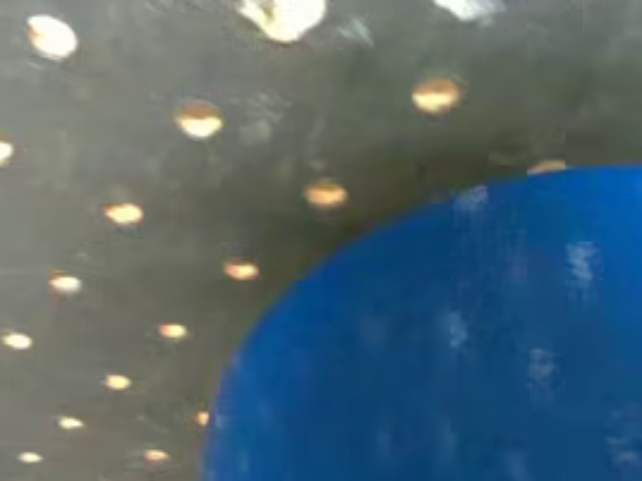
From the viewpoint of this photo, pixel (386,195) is 9.6 centimetres away.
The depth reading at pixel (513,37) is 8.0 centimetres.
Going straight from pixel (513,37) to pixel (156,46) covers 3.6 centimetres.
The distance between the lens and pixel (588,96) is 8.6 centimetres.
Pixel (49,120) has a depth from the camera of 8.7 centimetres.
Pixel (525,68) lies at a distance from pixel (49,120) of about 5.2 centimetres.
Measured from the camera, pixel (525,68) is 8.3 centimetres away.
